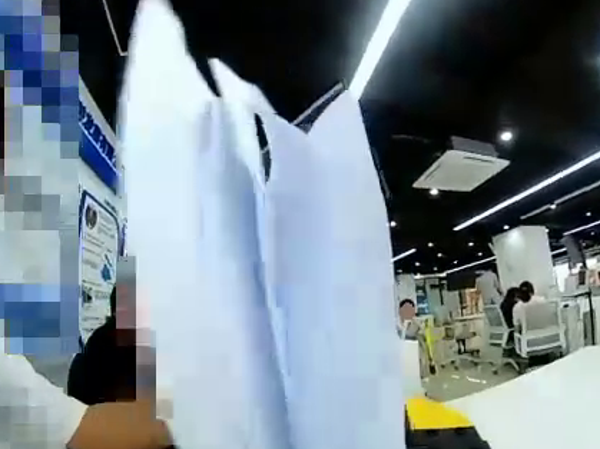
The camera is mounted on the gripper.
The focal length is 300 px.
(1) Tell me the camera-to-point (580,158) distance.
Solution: 2.77 m
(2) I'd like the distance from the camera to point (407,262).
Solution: 4.59 m
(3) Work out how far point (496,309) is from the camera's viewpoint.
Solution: 3.12 m
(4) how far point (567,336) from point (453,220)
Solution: 3.11 m
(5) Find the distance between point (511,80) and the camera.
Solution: 2.09 m
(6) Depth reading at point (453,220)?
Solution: 4.87 m
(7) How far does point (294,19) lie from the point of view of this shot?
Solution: 1.82 m
